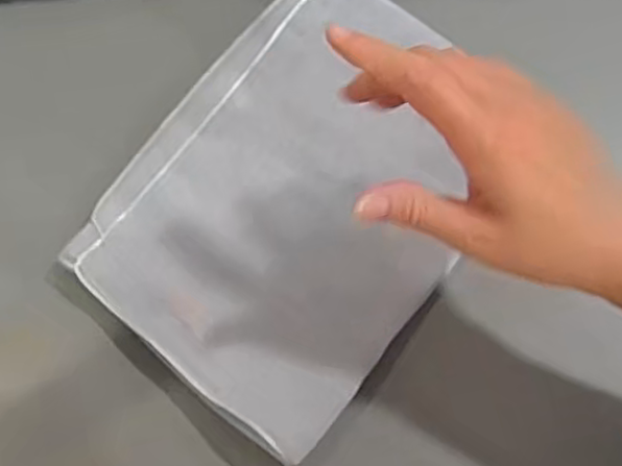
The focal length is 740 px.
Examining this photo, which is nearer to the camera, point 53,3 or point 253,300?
point 253,300

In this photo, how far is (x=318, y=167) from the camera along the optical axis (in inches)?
18.71

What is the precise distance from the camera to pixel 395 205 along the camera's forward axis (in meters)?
0.331

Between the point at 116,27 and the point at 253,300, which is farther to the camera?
the point at 116,27

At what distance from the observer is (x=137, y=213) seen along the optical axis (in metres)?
0.461

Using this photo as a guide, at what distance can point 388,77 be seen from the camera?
318 mm

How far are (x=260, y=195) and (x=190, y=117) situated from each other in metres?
0.068

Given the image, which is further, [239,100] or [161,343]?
[239,100]

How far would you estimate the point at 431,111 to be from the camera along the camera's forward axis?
319 mm

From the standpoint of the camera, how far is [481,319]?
1.488 ft

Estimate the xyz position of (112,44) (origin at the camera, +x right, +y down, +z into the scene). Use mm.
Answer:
(-142, -135, 522)

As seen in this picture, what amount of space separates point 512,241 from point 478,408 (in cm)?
16.6

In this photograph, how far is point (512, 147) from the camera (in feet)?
1.039

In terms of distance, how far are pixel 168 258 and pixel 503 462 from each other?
0.777 feet

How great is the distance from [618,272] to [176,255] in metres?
0.255

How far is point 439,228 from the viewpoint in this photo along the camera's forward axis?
33.2cm

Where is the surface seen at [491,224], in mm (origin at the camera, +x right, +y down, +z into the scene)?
(79, -4, 326)

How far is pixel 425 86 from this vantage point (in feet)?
1.032

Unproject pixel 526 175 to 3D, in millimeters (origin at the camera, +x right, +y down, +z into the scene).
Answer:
(92, -25, 318)

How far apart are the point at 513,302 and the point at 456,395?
0.221 feet

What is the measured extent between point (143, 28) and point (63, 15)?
0.184 ft
